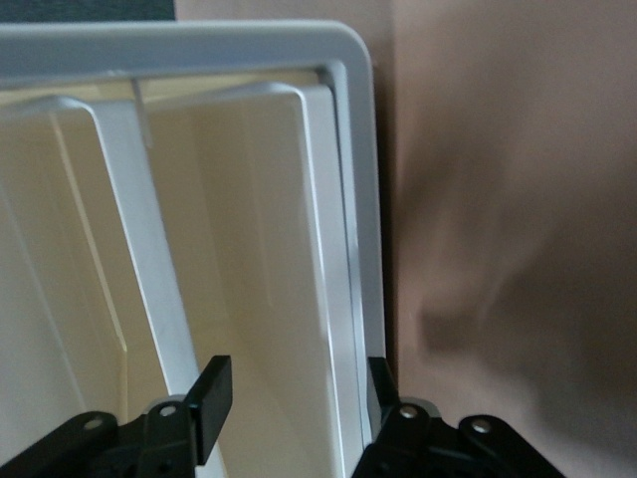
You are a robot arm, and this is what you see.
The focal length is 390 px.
**Question:** I'd like the distance from the camera to the spot at pixel (417, 228). Answer in a sentence.
**Answer:** As far as I can tell, the spot at pixel (417, 228) is 15.0 centimeters from the camera.

**Question:** The spot at pixel (490, 364) vs the spot at pixel (561, 40): is the first one farther from the camera?
**Answer:** yes

**Question:** Which one is more in the foreground, the spot at pixel (531, 359) or the spot at pixel (32, 366)? Answer in a sentence.
**Answer:** Of the spot at pixel (531, 359) and the spot at pixel (32, 366), the shallower in depth is the spot at pixel (531, 359).

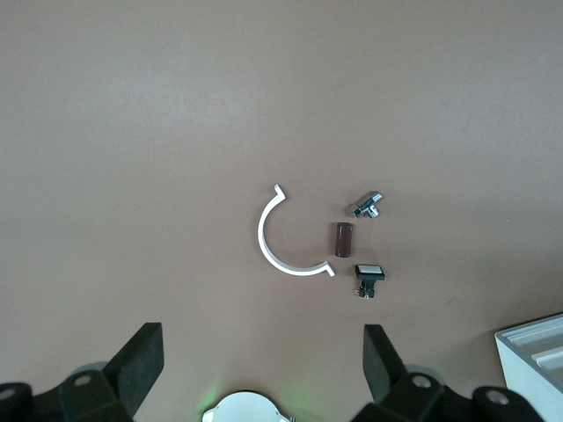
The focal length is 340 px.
**Question:** I'd like the distance from the camera to the spot at pixel (60, 160). Answer in a sentence.
**Answer:** As far as I can tell, the spot at pixel (60, 160) is 62.7 centimeters from the camera.

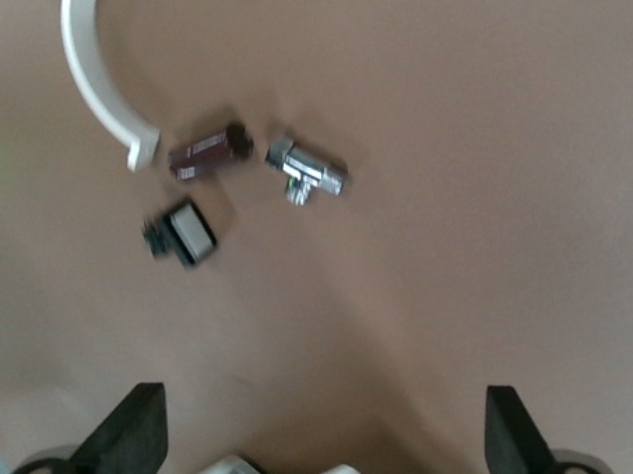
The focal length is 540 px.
**Question:** I'd like the distance from the camera to the spot at pixel (454, 392). Answer in a sentence.
**Answer:** As far as I can tell, the spot at pixel (454, 392) is 46.1 centimeters from the camera.

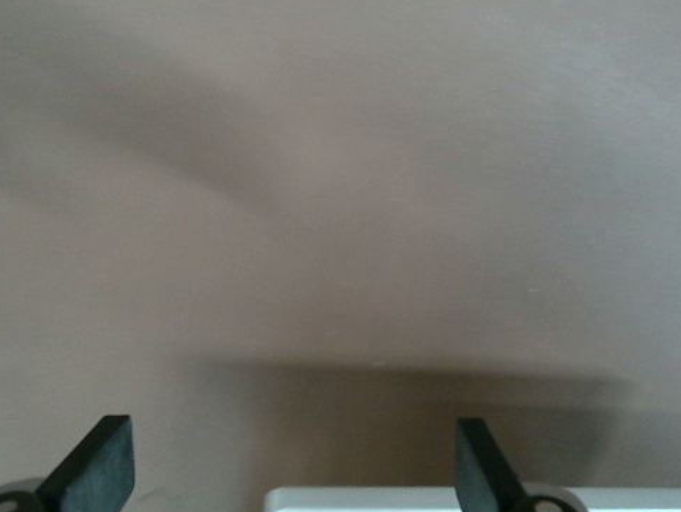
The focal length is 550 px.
**Question:** I'd like the distance from the camera to the spot at pixel (6, 477). Answer in a sentence.
**Answer:** As far as I can tell, the spot at pixel (6, 477) is 34.7 centimeters from the camera.

